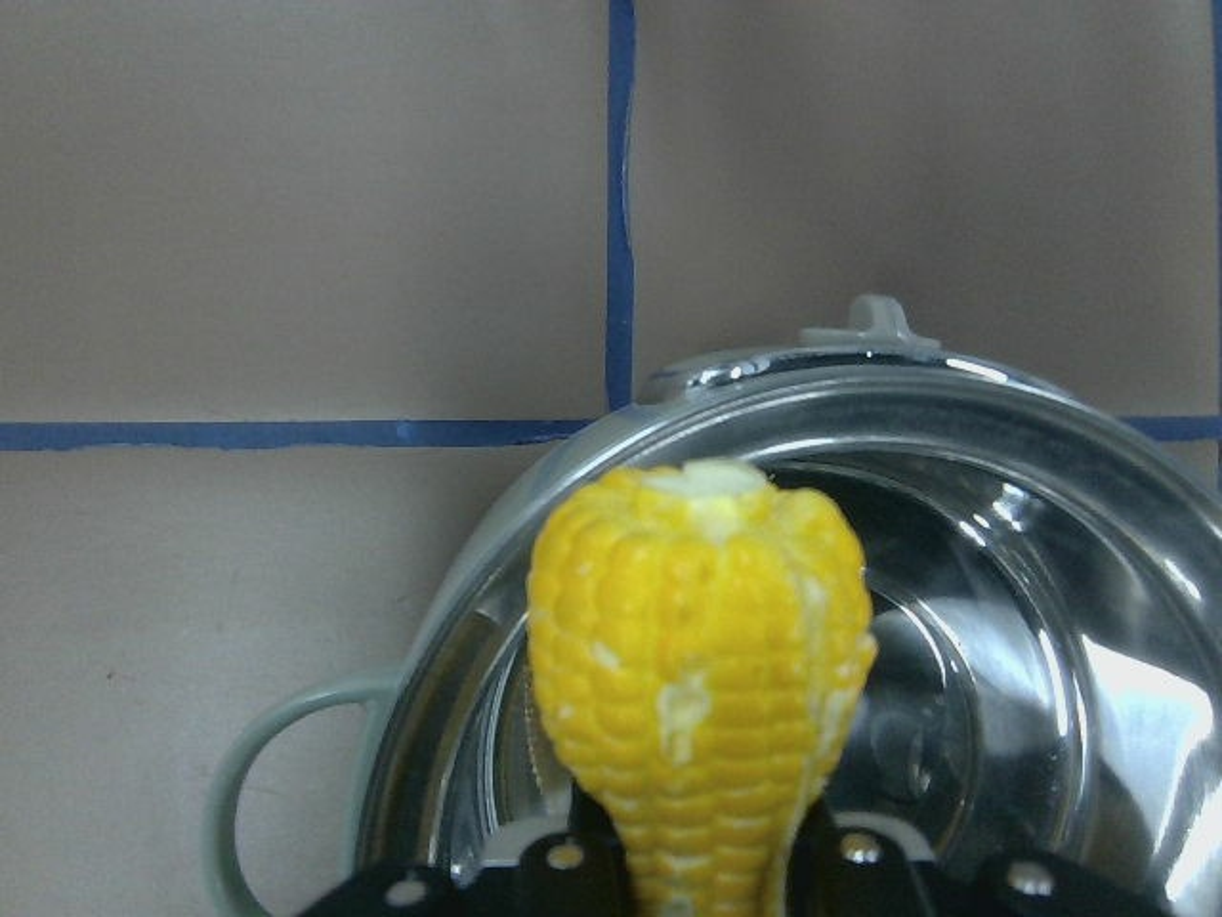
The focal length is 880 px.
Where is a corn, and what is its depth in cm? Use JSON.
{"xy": [701, 644], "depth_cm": 11.7}
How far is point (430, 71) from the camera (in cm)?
30.9
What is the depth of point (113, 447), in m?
0.309
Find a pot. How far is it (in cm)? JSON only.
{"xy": [1041, 698], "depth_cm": 26.0}
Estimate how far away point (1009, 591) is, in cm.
25.0
